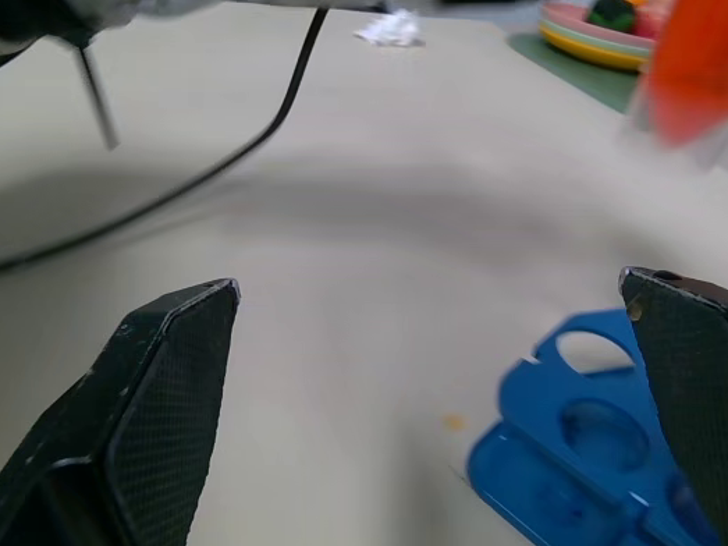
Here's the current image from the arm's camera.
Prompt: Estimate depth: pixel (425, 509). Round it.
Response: roughly 18 cm

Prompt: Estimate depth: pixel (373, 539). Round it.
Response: roughly 17 cm

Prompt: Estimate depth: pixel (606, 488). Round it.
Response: roughly 16 cm

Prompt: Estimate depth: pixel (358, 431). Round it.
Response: roughly 21 cm

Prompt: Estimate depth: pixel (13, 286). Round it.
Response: roughly 25 cm

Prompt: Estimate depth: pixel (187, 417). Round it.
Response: roughly 7 cm

